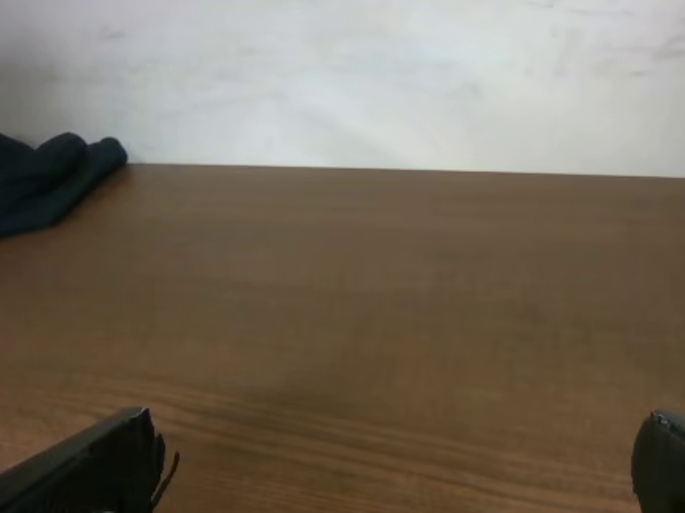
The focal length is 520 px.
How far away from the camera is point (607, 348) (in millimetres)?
336

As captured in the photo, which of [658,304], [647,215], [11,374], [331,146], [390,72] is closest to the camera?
[658,304]

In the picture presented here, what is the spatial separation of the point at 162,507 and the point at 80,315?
0.743 ft

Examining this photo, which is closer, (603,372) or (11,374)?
(603,372)

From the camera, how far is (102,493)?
0.272ft

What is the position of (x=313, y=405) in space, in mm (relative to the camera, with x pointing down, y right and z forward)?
(95, -17, 333)

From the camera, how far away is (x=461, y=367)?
0.34 m

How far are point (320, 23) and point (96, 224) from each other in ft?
1.11

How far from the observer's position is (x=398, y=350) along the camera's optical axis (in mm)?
365

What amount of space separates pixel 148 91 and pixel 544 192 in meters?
0.52

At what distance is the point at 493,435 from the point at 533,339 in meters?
0.09

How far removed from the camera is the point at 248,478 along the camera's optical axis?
0.29 meters

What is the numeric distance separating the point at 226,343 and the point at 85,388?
0.319 feet

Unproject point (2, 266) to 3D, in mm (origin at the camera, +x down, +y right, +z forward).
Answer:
(9, -336, 547)

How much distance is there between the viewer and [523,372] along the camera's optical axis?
330mm

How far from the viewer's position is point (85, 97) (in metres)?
0.73

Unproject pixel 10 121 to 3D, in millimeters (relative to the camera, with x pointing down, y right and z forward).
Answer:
(-199, -483, 800)

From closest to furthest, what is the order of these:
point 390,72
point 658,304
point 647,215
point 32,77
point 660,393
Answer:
point 660,393
point 658,304
point 647,215
point 390,72
point 32,77

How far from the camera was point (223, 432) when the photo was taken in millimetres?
325

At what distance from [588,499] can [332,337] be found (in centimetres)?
19.9

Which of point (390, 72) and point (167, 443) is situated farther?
point (390, 72)

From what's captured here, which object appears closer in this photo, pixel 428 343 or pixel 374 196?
pixel 428 343

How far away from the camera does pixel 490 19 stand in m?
0.51
